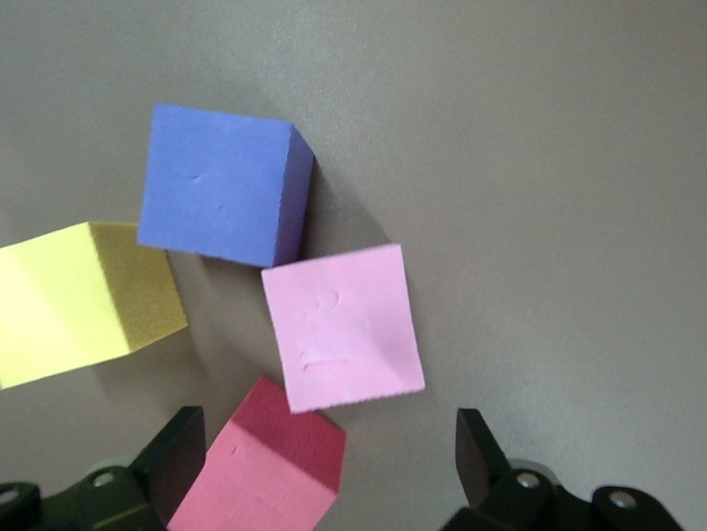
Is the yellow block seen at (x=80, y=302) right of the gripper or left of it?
It's left for the yellow block seen at (x=80, y=302).
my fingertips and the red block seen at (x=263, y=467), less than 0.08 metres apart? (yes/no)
yes
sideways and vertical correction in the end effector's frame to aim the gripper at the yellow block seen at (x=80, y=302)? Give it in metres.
To center the yellow block seen at (x=80, y=302) on the tool axis, the gripper moves 0.108 metres to the left and 0.047 metres up.
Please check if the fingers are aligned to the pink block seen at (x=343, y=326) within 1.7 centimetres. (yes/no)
no
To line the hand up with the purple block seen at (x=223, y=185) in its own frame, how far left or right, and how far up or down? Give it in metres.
It's 0.045 metres to the left and 0.096 metres up.
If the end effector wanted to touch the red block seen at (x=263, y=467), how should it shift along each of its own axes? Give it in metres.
In the tool frame, the offset from the fingertips to the red block seen at (x=263, y=467) is 0.031 metres to the left, 0.026 metres down and 0.021 metres forward.
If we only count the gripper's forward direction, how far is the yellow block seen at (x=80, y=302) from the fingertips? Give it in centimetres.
About 2.2 centimetres along the axis.
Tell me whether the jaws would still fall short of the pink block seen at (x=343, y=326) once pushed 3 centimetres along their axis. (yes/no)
no
